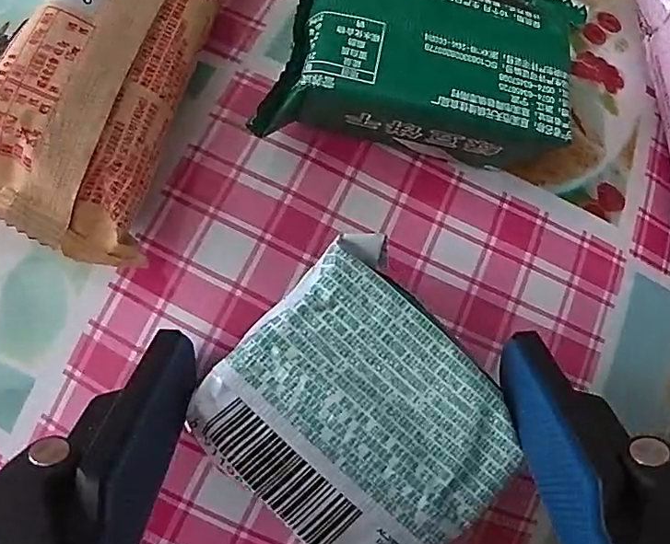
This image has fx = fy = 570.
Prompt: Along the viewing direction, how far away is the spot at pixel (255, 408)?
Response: about 10.4 cm

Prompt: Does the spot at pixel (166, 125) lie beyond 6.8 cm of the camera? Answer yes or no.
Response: yes

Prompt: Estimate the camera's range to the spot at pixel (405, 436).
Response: about 10.4 cm

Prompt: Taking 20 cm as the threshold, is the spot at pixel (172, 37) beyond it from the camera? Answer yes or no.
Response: no

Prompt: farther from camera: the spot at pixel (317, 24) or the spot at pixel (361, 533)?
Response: the spot at pixel (317, 24)

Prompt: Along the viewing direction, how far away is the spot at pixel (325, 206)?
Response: about 14.3 cm

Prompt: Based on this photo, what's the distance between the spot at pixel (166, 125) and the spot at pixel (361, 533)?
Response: about 9.8 cm

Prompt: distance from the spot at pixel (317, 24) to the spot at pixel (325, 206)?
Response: about 4.6 cm

